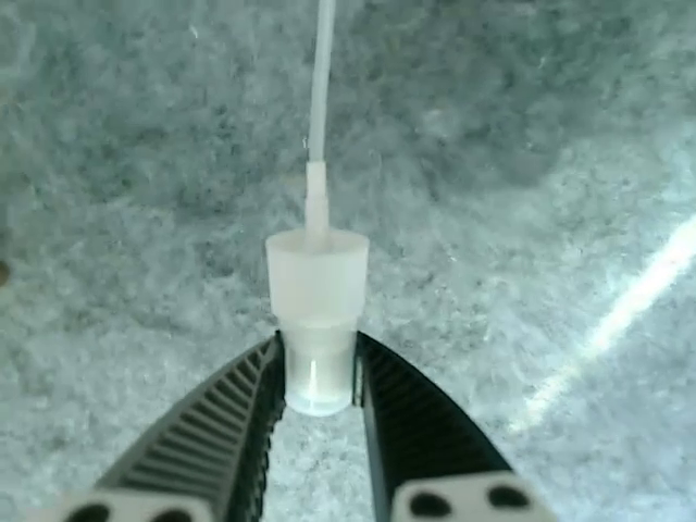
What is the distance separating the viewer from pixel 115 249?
191mm

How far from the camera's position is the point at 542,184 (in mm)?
158

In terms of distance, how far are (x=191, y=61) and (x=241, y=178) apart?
40 mm

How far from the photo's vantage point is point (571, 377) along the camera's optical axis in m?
0.191

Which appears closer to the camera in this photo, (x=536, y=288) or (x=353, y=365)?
(x=353, y=365)

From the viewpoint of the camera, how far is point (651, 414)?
0.629 ft

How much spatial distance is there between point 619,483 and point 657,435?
0.032 meters

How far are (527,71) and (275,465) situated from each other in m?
0.204

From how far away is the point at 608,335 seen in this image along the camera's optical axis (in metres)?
0.179

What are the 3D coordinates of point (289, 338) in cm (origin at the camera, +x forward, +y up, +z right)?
(12.0, -1.8, -1.4)

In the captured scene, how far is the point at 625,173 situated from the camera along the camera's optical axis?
0.154m

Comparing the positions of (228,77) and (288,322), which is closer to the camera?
(288,322)

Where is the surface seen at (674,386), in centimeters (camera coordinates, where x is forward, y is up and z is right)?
(18.5, -4.6, 12.3)

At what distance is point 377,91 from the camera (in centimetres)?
15.3

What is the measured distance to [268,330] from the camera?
0.201 meters

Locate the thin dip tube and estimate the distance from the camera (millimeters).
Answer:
(321, 88), 153 millimeters

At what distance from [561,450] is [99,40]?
232 millimetres

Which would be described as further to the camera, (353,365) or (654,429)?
(654,429)
